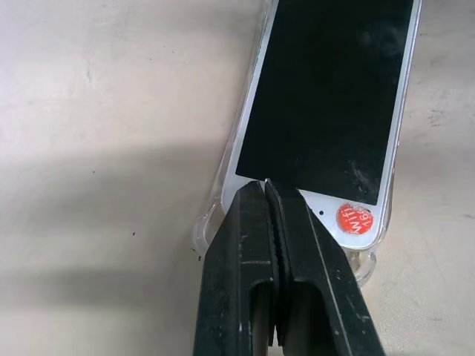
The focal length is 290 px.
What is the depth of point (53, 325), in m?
0.098
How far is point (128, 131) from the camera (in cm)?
11.7
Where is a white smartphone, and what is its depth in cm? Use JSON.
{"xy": [326, 112], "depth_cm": 10.3}
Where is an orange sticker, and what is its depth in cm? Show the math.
Location: (356, 219)
Edges: (337, 216), (372, 224)
Apparent size = sqrt((372 - 337)**2 + (224 - 216)**2) = 36 px
True size ~ 1.1 cm
Depth = focal length * true size / apparent size = 290 * 1.1 / 36 = 8.9 cm
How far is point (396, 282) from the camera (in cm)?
9.5
